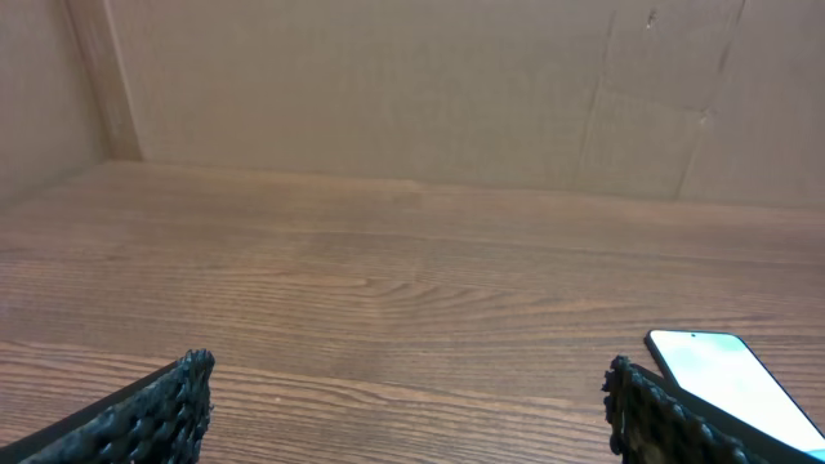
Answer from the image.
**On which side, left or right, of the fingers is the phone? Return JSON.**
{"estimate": "right"}

